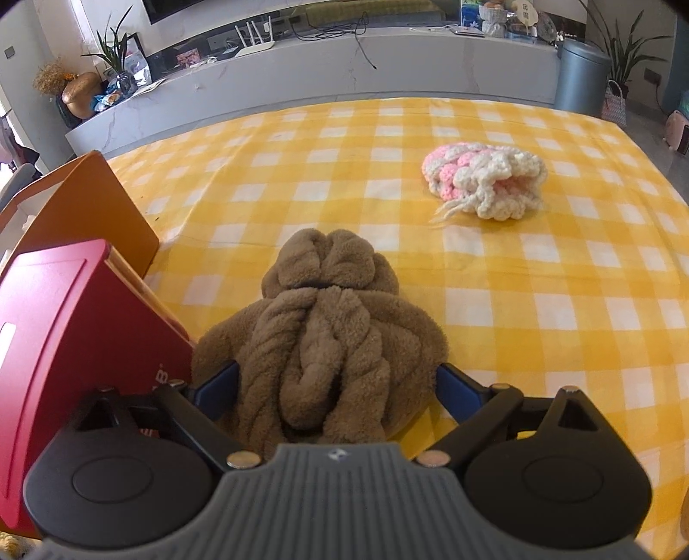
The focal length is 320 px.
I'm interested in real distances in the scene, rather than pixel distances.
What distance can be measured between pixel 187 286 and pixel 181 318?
29 millimetres

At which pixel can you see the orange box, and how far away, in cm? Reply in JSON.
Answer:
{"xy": [86, 206], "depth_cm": 18.1}

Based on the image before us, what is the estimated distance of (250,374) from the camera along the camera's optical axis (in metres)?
0.113

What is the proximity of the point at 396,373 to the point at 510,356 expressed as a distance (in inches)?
3.74

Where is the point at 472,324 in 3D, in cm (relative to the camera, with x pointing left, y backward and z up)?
(-8.0, -18.3, -2.1)

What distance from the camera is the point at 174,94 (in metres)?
1.362

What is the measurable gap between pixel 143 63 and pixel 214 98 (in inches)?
26.60

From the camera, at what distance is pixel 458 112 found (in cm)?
33.5

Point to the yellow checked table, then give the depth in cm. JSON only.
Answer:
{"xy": [538, 301], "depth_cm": 18.4}

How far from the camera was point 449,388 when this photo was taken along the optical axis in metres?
0.115

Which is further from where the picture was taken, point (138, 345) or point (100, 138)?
point (100, 138)

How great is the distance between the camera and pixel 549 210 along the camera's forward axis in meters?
0.227

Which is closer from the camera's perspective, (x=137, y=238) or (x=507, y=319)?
(x=507, y=319)

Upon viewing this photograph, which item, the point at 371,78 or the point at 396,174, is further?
the point at 371,78

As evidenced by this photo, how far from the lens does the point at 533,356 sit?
16.5 cm

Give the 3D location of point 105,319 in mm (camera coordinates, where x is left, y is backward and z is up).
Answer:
(86, -96, -11)

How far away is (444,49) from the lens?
1.077 metres

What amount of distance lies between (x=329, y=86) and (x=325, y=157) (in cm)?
130.9

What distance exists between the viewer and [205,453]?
2.39 inches
